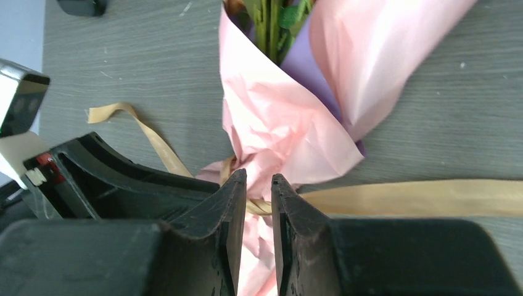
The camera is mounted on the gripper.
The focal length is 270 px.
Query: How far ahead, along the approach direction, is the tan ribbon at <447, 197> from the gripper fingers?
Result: approximately 0.7 in
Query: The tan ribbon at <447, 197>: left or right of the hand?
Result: right
